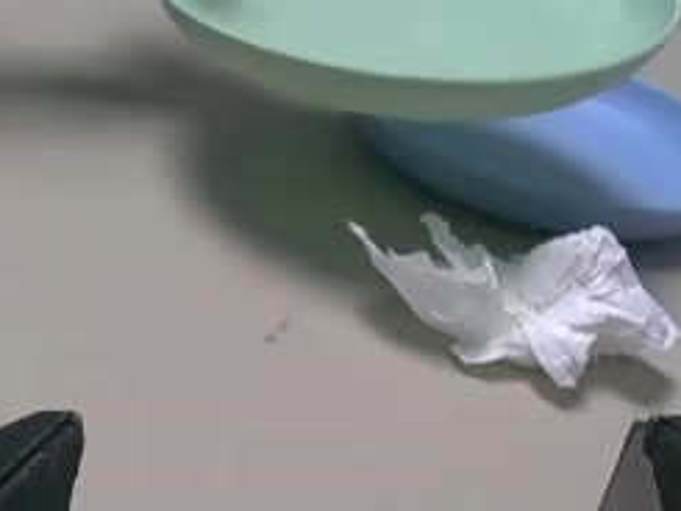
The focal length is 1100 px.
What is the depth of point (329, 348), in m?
0.331
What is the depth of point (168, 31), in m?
0.540
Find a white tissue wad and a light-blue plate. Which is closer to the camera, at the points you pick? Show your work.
White tissue wad: at (557, 306), depth ≈ 34.2 cm
Light-blue plate: at (632, 162), depth ≈ 50.3 cm
Comparison: 34.2 < 50.3
Closer: white tissue wad
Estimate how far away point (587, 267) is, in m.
0.338
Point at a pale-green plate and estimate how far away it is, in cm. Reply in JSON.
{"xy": [426, 1], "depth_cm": 44.2}
